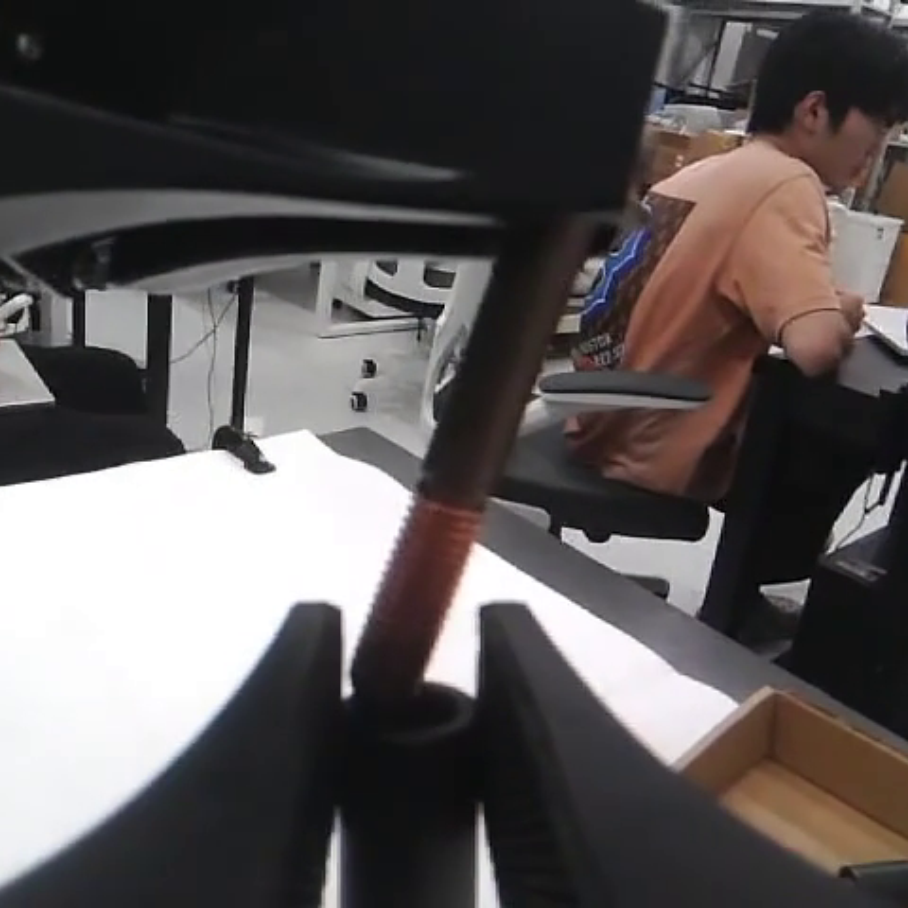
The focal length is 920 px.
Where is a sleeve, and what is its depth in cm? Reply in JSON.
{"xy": [776, 275], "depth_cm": 137.0}
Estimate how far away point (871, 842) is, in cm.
46.4
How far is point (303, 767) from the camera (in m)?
0.083
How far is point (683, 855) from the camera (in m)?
0.066
